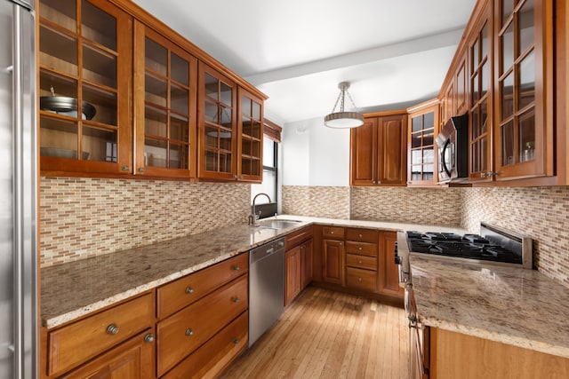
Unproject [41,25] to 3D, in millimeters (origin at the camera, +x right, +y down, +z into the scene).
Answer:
(-1050, -710, 1077)

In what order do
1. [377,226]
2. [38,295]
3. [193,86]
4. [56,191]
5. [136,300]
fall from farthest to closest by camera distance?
[377,226], [193,86], [56,191], [136,300], [38,295]

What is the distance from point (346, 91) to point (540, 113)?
7.14ft

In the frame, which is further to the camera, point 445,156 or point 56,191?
point 445,156

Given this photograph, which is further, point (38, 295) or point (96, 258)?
point (96, 258)

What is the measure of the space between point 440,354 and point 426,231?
215 centimetres

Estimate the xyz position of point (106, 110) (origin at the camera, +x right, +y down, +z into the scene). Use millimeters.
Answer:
(-943, -419, 1319)

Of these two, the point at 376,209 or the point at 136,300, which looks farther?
the point at 376,209

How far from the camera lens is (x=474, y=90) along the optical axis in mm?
1552

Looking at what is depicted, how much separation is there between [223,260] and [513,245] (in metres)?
1.90

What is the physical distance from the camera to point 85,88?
4.05 feet

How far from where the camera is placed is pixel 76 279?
1203 millimetres

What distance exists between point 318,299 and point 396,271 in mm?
978

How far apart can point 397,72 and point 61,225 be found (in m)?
2.85

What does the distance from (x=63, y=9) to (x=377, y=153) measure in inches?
126

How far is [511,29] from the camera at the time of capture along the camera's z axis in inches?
43.9

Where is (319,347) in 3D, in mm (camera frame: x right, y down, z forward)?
(300, 1351, 2129)

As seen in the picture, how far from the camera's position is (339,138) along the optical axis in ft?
12.2

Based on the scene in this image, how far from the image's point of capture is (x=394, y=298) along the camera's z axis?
9.63 feet

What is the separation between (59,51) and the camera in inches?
46.0

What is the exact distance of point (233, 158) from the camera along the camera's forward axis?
2.28m

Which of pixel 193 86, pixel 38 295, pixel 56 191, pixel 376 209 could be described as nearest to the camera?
pixel 38 295

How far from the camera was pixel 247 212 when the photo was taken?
123 inches
